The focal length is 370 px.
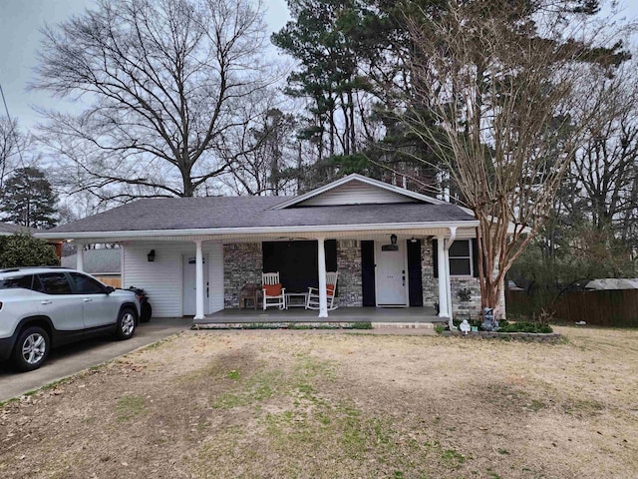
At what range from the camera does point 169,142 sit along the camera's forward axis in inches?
811

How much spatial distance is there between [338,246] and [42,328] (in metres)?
7.05

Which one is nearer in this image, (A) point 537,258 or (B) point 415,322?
(B) point 415,322

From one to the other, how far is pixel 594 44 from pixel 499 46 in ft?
7.09

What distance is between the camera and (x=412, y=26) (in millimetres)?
10055

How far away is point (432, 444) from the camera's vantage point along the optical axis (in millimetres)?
3244

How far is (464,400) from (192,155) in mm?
20034

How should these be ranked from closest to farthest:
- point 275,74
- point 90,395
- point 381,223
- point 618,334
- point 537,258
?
point 90,395 < point 381,223 < point 618,334 < point 537,258 < point 275,74

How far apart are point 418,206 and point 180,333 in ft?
22.2

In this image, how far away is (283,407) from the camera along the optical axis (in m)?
4.07

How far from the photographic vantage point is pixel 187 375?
17.3 ft

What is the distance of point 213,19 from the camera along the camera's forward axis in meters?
19.5

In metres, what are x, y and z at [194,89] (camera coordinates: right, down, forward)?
(-6.93, -8.38, 20.48)

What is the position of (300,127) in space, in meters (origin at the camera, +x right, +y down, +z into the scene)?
(-1.04, -6.33, 20.69)

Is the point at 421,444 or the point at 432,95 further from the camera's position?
the point at 432,95

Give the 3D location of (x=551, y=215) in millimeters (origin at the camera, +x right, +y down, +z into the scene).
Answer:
(10877, -1141, 17141)

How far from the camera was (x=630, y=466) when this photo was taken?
9.55ft

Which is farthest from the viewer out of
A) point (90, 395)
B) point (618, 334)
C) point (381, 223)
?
point (618, 334)

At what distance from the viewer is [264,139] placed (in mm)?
20891

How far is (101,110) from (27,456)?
20.0 m

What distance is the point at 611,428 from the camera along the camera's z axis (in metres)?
3.61

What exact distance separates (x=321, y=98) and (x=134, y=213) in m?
12.5

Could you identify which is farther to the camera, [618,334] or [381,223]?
[618,334]
